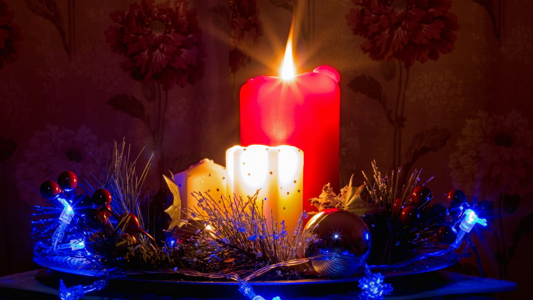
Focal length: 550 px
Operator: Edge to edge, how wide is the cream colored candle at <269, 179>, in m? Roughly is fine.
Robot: Roughly 0.05 m.
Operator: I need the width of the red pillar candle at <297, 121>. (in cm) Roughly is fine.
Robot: Roughly 8 cm.
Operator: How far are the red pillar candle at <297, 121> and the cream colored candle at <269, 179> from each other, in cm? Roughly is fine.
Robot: Roughly 6 cm.
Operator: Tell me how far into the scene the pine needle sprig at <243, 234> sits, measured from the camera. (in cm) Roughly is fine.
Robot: Roughly 34 cm.
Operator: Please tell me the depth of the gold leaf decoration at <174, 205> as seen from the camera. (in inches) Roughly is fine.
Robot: Roughly 15 in.
